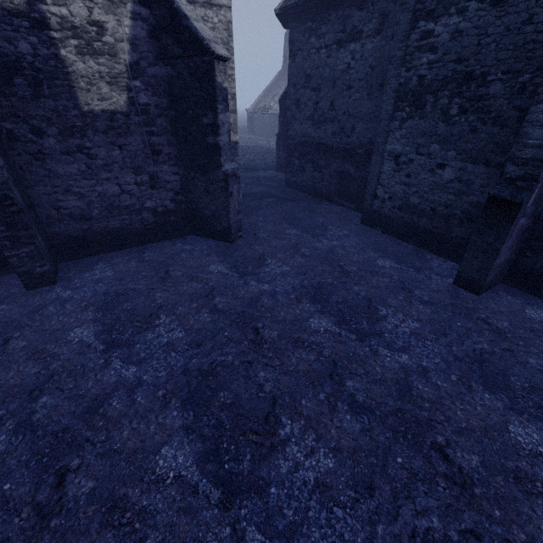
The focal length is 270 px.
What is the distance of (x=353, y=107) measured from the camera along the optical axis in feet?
32.5

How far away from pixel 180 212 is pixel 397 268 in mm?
6772

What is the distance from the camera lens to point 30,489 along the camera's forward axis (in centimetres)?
315

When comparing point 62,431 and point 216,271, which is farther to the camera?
point 216,271

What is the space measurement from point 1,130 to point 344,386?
28.7ft

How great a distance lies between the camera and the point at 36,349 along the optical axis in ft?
16.2

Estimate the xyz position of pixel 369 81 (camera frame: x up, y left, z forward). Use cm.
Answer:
(636, -329, 910)

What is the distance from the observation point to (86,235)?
25.2ft

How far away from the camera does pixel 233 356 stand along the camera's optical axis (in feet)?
15.8

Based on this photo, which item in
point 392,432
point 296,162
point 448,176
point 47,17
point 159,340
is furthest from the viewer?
point 296,162

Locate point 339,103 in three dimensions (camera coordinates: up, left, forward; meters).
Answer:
(6.38, -2.60, 10.34)

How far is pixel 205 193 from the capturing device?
8203 millimetres

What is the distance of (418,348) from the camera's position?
16.4 feet

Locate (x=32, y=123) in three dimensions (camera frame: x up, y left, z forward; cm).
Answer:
(334, 539, 613)

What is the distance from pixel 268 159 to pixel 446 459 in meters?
20.6

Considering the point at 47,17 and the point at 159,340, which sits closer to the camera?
the point at 159,340

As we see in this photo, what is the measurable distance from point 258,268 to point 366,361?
3.73m

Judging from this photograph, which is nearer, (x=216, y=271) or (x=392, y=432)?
(x=392, y=432)

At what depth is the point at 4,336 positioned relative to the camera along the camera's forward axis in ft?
17.2

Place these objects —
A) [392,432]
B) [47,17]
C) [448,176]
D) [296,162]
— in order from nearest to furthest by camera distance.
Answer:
[392,432] < [47,17] < [448,176] < [296,162]

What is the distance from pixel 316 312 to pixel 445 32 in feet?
23.9

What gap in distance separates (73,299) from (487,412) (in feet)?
26.7

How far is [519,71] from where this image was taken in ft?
18.2
